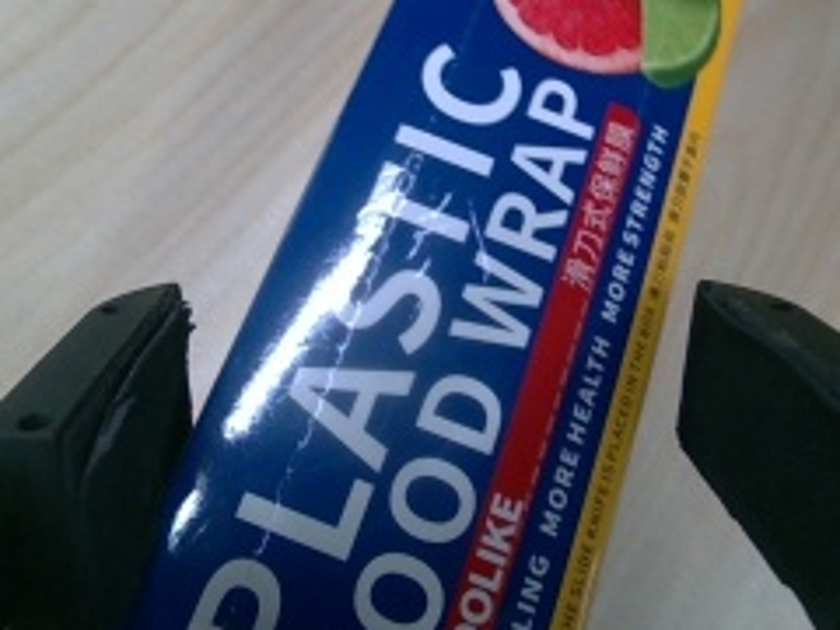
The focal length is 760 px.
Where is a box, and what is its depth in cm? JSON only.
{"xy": [393, 502], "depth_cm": 7.9}
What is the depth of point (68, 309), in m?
0.14
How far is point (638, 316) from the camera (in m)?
0.09
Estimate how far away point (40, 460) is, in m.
0.06
